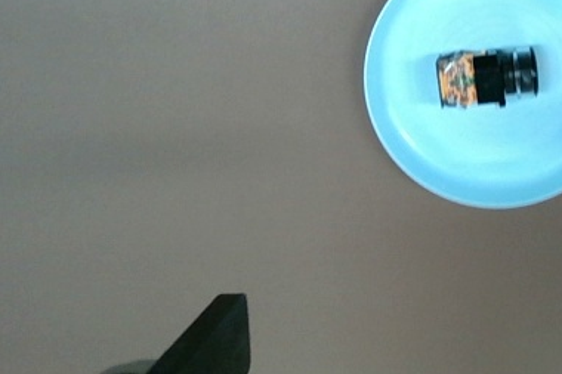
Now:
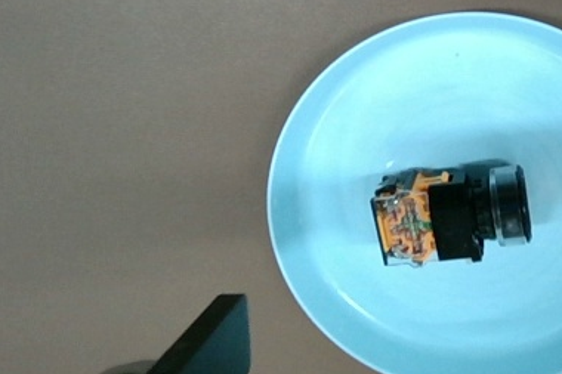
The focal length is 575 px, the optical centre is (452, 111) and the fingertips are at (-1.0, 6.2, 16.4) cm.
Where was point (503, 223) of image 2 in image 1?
[521, 81]
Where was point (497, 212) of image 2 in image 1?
[517, 74]
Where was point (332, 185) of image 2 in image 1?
[405, 61]
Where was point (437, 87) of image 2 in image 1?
out of view
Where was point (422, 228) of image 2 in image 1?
[468, 82]
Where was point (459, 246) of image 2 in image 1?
[492, 94]
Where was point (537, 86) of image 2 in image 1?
out of view
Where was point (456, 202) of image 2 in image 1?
[491, 65]
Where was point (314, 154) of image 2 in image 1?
[394, 39]
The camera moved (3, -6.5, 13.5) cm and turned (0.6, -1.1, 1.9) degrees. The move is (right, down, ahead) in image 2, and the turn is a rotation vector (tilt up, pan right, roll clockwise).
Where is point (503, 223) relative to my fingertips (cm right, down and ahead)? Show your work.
Same point in image 1: (521, 81)
Lens distortion: small
Without the rotation = (521, 81) rotated by (-0.6, 1.1, -1.9) degrees = (531, 85)
Disparity in y = 85 − 223 = -138 px
Pixels from centre = 85 − 111 = -26 px
Depth = (focal length × move down − pixels from centre × move ahead) ÷ disparity = (575 × (-6.5) − (-26) × 13.5) ÷ (-138) = (-3737.5 − (-351)) ÷ (-138) = -3386.5 ÷ (-138) = 24.5 cm
Right of the camera = (x − centre x) × depth ÷ focal length = (503 − 452) × 24.5 ÷ 575 = 2.2 cm
Down from the camera = (y − centre y) × depth ÷ focal length = (223 − 111) × 24.5 ÷ 575 = 4.8 cm
Offset = (right, down, depth) − fingertips = (2.2, 4.8, 24.5) − (-1.0, 6.2, 16.4) = (3.2, -1.4, 8.1) cm
Is that point where the fingertips would close? no
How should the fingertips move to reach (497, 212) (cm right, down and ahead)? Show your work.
Same point in image 1: (517, 74)
Lens distortion: small
Without the rotation = (517, 74) rotated by (-0.6, 1.1, -1.9) degrees = (527, 78)
Disparity in y = 78 − 212 = -134 px
Pixels from centre = 78 − 111 = -33 px
Depth = (focal length × move down − pixels from centre × move ahead) ÷ disparity = (575 × (-6.5) − (-33) × 13.5) ÷ (-134) = (-3737.5 − (-445.5)) ÷ (-134) = -3292 ÷ (-134) = 24.6 cm
Right of the camera = (x − centre x) × depth ÷ focal length = (497 − 452) × 24.6 ÷ 575 = 1.9 cm
Down from the camera = (y − centre y) × depth ÷ focal length = (212 − 111) × 24.6 ÷ 575 = 4.3 cm
Offset = (right, down, depth) − fingertips = (1.9, 4.3, 24.6) − (-1.0, 6.2, 16.4) = (2.9, -1.9, 8.2) cm
Is that point where the fingertips would close? no
